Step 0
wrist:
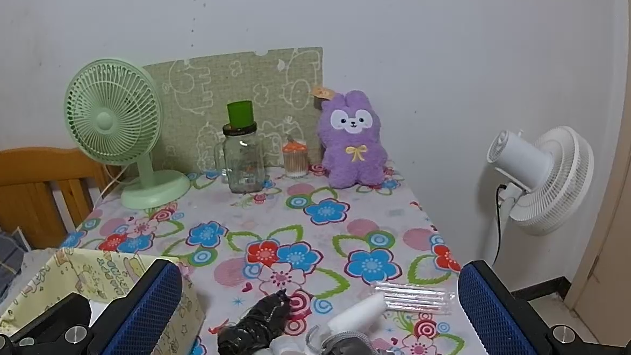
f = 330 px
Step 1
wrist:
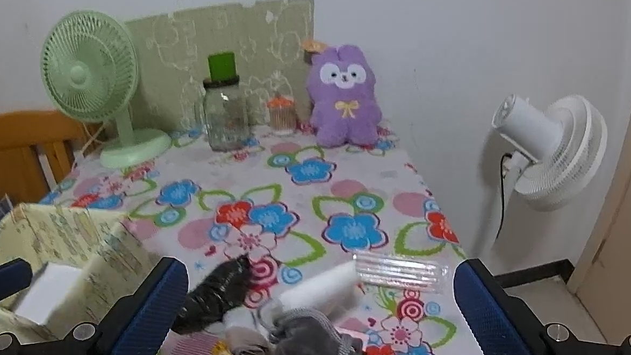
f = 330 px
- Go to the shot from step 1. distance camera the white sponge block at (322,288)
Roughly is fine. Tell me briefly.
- Close to 23 cm.
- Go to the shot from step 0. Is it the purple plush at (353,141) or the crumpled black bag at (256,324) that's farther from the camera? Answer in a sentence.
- That would be the purple plush.
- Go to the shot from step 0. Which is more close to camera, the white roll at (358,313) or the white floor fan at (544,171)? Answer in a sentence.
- The nearer one is the white roll.
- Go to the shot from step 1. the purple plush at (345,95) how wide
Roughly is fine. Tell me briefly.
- Looks like 13 cm.
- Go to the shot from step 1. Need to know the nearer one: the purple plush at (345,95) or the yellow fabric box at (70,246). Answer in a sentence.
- It's the yellow fabric box.
